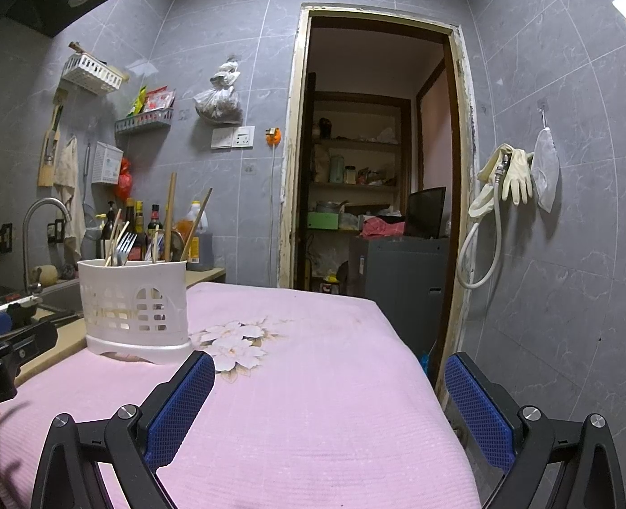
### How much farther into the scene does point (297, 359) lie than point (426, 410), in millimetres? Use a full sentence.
The camera's distance to point (297, 359) is greater than its distance to point (426, 410) by 119 millimetres.

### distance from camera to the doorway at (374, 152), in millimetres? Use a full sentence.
From where the picture was taken, the doorway at (374, 152) is about 2231 millimetres away.

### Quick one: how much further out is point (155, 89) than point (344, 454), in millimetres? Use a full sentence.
Seen from the camera, point (155, 89) lies further off than point (344, 454) by about 780 millimetres.

